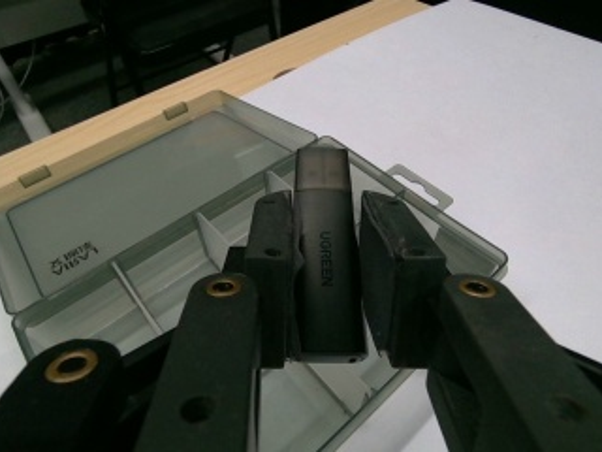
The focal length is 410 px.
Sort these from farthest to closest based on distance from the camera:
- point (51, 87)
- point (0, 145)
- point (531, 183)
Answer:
1. point (51, 87)
2. point (0, 145)
3. point (531, 183)

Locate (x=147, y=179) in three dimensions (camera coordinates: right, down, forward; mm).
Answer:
(-108, -32, 287)

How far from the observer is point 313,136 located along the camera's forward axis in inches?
10.65

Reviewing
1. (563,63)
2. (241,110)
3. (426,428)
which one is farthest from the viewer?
(563,63)

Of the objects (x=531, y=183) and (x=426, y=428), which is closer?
(x=426, y=428)

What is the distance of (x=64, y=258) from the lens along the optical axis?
0.763 ft

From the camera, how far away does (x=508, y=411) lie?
5.0 cm

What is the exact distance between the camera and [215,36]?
102.3cm

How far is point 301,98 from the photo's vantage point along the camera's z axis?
0.353 m

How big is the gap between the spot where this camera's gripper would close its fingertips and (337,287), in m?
0.024

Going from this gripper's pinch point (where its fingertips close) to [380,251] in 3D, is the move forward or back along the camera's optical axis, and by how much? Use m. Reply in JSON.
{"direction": "back", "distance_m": 0.029}

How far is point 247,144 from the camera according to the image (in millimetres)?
303

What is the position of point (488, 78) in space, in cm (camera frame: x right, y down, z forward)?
(17.2, -13.6, 37.4)

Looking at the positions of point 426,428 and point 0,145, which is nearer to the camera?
point 426,428

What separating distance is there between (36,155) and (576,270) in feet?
1.345

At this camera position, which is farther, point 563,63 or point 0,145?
point 0,145

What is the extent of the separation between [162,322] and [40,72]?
1.904 m

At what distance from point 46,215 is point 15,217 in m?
0.020

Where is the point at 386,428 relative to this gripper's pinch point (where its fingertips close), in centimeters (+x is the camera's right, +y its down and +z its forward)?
(3.0, 8.4, 7.1)

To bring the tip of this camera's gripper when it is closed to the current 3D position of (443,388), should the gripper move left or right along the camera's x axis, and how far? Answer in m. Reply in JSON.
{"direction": "right", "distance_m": 0.017}

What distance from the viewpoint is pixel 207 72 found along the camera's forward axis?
0.428 metres

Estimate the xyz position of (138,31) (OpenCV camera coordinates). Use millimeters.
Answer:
(-391, -467, 973)

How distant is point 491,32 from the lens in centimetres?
43.1

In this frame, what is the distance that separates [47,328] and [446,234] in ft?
0.667

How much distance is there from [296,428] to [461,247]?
117mm

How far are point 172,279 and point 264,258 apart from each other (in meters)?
0.175

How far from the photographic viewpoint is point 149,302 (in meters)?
0.226
